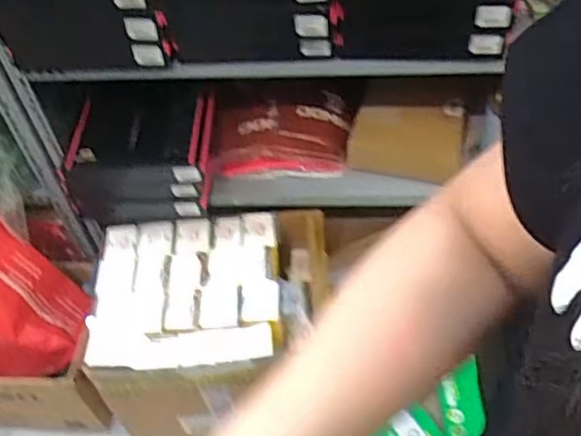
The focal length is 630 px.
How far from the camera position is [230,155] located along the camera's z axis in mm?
1204

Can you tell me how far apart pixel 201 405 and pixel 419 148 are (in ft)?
2.050

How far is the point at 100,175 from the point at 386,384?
860mm

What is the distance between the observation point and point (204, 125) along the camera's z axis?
3.810ft

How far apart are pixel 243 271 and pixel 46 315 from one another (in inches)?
16.95

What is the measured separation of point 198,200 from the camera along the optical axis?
1.171 metres

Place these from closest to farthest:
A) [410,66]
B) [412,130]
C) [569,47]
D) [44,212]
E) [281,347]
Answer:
[569,47], [410,66], [281,347], [412,130], [44,212]

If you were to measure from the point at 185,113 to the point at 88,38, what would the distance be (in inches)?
13.59

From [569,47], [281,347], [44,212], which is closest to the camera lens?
[569,47]

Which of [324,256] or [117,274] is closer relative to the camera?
[117,274]

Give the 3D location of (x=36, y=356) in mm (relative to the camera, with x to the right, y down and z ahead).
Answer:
(-494, 269, 1258)

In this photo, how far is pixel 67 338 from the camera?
129.3cm

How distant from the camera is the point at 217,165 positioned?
1.205 meters

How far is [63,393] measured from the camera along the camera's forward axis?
4.128ft

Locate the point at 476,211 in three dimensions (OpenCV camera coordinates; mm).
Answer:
(105, -3, 354)

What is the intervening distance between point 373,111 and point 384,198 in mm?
166

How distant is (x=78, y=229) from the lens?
1.373 metres

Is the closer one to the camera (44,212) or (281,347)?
(281,347)

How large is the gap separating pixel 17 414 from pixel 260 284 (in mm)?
631

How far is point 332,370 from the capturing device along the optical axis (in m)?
0.352

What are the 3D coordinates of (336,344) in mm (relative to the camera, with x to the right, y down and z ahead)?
(26, 70, 354)

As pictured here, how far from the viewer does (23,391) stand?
4.088 feet

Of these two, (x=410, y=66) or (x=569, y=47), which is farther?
(x=410, y=66)
